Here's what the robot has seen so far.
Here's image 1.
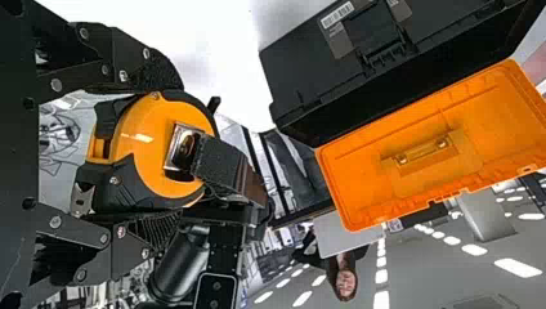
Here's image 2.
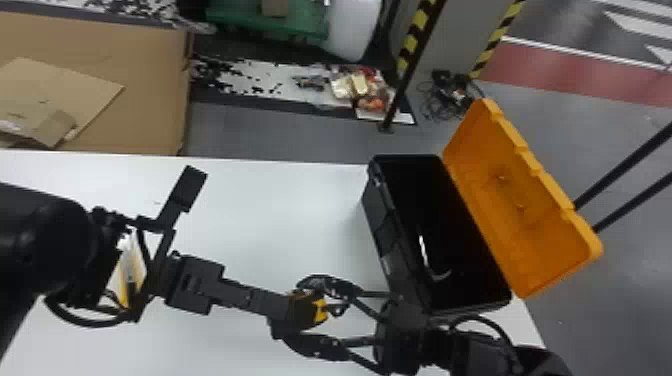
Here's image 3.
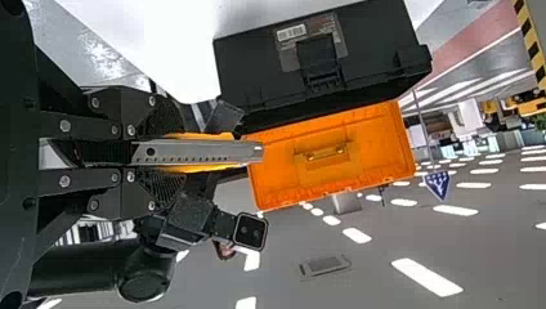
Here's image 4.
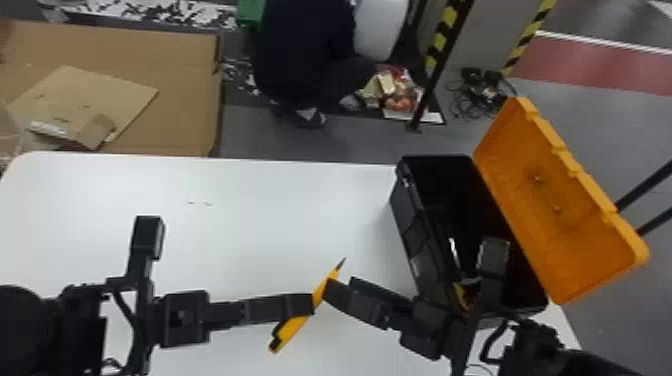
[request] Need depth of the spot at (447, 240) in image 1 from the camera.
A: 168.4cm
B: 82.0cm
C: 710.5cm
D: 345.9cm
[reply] C
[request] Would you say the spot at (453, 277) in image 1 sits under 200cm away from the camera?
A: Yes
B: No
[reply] B
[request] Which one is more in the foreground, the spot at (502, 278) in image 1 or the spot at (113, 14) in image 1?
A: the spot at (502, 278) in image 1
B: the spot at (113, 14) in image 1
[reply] B
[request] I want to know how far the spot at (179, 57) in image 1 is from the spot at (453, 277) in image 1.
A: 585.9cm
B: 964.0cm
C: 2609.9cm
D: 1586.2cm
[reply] A
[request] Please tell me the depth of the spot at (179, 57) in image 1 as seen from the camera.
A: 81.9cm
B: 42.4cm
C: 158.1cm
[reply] B
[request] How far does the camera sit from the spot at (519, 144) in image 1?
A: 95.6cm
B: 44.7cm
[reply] B
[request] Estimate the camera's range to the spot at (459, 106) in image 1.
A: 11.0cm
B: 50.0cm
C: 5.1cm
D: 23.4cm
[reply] B
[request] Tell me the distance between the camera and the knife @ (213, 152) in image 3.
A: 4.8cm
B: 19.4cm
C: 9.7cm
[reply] B
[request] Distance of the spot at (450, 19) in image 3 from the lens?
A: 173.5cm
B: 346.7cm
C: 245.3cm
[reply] C
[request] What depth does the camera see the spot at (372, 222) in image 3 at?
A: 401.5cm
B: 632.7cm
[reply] B
